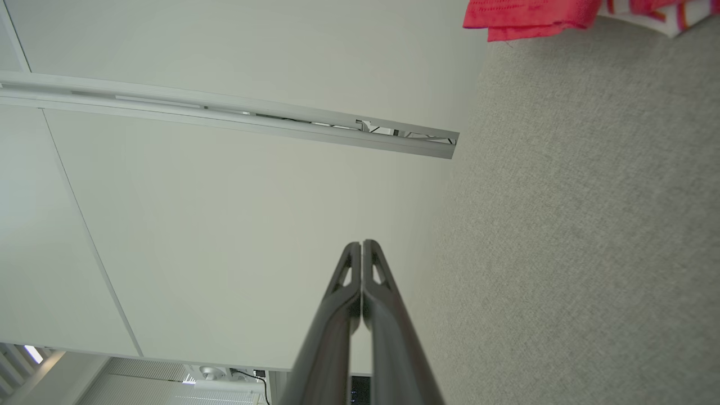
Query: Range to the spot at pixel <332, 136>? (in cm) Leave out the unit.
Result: 68.2
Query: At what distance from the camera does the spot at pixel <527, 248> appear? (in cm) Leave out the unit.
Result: 20.4
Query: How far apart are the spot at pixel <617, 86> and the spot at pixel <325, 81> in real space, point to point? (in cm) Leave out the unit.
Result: 57.8
